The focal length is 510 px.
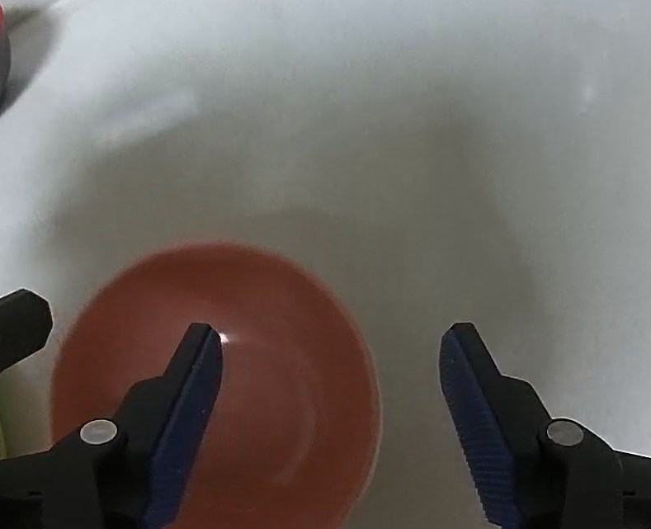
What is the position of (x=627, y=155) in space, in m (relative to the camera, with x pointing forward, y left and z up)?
(0.242, -0.168, 0.056)

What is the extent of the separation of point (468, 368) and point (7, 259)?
0.936 ft

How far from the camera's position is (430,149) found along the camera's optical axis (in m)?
0.260

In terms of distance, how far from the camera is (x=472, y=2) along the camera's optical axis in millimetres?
296

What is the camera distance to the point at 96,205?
0.277 metres

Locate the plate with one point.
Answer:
(216,414)

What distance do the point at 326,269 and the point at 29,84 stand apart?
28.0cm

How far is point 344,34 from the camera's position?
29.8 centimetres

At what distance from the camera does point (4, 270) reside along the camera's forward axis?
0.886 feet

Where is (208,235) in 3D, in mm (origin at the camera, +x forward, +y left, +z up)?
(259, 61, 14)

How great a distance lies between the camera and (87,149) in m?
0.293

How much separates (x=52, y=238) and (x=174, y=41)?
15.8 centimetres

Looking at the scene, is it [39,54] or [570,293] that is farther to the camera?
[39,54]

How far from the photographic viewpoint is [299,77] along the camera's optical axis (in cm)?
28.9

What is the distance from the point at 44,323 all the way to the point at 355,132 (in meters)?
0.193

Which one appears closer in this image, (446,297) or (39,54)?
(446,297)

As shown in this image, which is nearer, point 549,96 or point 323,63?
point 549,96

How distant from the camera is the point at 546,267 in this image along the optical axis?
0.229 meters
